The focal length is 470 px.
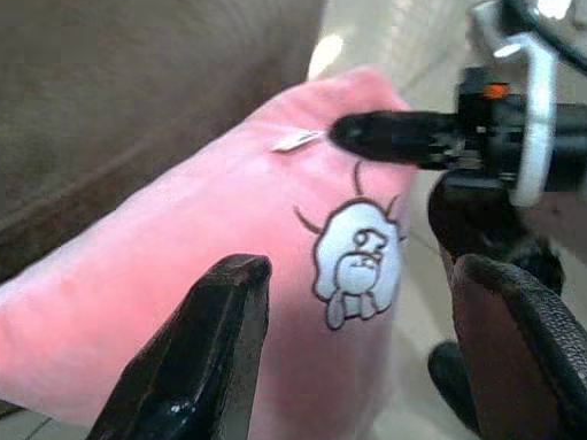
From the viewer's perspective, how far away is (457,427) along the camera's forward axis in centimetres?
55.9

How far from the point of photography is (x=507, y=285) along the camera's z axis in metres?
0.08

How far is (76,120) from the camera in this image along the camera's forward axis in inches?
9.34

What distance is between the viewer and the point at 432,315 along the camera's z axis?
619 millimetres

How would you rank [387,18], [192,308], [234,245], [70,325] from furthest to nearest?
[387,18], [234,245], [70,325], [192,308]

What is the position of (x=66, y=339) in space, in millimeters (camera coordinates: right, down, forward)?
(-98, 52, 207)

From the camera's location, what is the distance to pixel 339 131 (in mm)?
277

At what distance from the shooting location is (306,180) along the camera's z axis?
26.5 centimetres

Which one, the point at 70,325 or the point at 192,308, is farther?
the point at 70,325

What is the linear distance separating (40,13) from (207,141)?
0.348ft

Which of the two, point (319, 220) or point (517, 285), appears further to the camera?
point (319, 220)

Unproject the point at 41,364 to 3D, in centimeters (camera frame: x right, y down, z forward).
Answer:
(-10.8, 6.2, 20.6)

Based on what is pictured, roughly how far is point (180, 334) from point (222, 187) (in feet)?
0.61

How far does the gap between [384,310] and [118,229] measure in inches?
6.62

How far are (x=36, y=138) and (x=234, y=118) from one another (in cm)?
12.0

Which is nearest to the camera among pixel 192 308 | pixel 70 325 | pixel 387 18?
pixel 192 308

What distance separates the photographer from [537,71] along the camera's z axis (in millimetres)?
220

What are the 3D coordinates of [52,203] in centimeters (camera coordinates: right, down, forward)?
(-12.0, -0.8, 24.2)

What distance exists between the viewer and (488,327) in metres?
0.08

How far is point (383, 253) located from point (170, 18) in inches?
7.07

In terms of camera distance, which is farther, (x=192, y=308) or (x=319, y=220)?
(x=319, y=220)

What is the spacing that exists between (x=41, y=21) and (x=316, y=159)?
0.493 feet

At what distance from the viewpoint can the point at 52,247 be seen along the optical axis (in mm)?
255
